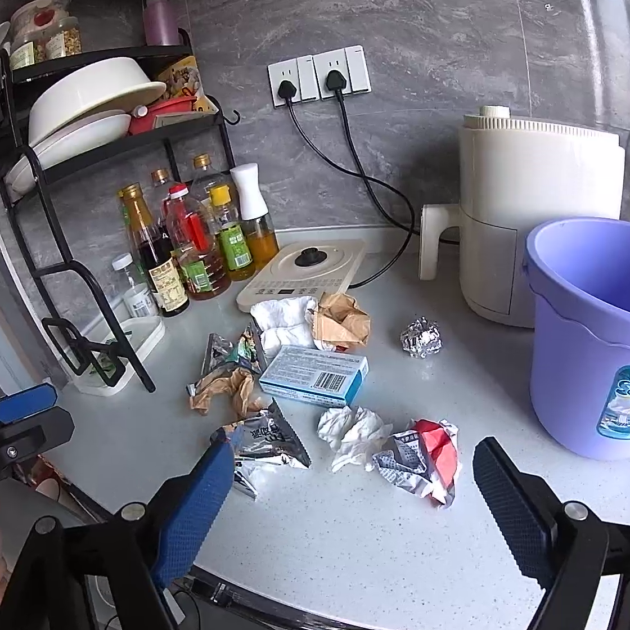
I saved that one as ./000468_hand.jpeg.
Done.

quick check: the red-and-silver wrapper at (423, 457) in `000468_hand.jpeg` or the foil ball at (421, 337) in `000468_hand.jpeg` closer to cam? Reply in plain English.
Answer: The red-and-silver wrapper is closer to the camera.
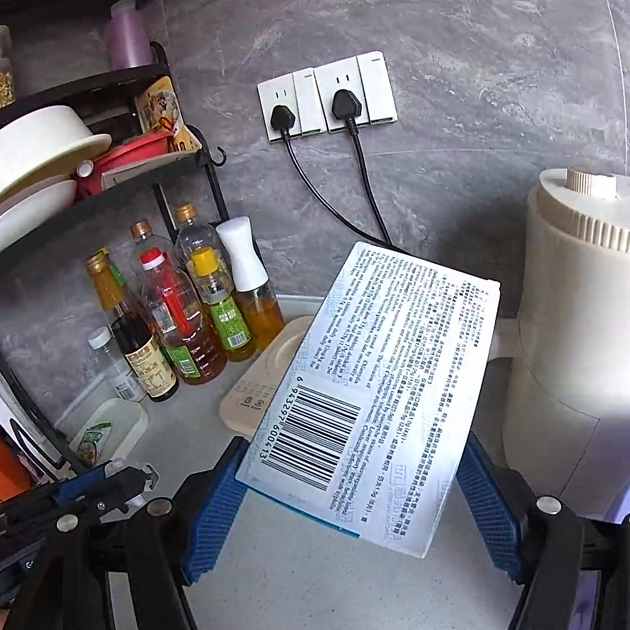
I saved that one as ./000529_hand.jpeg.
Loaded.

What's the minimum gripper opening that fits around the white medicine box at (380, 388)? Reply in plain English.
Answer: roughly 6 centimetres
